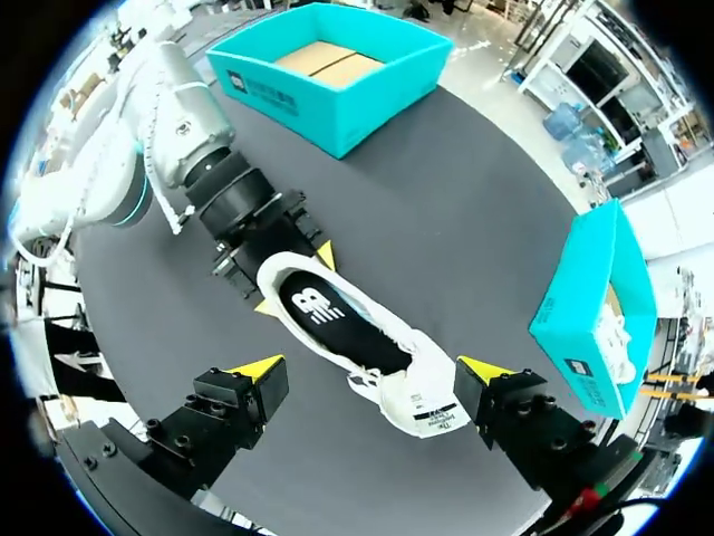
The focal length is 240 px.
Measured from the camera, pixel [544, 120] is 144.5 cm away.
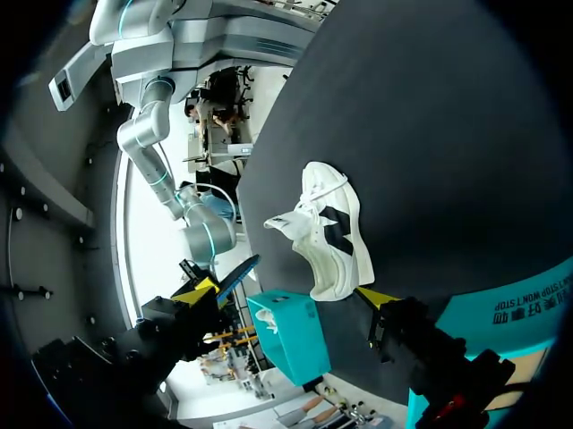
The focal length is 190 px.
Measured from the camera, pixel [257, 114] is 286.4 cm away.
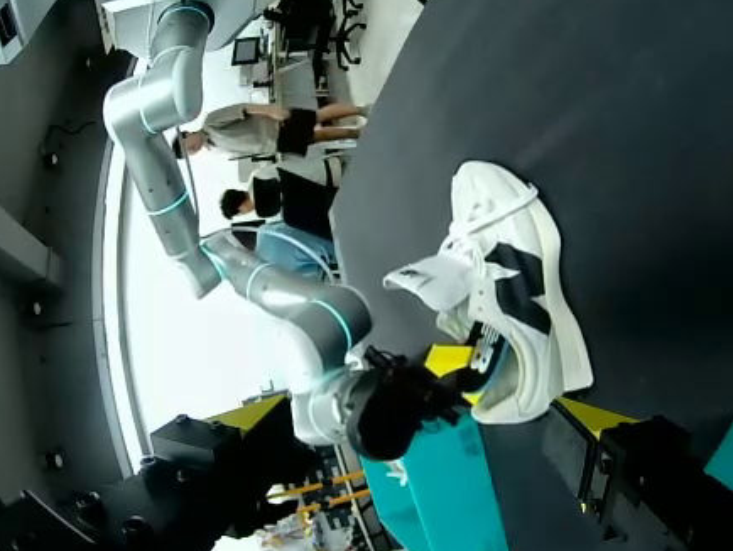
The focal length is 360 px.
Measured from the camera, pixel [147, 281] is 304.4 cm away.
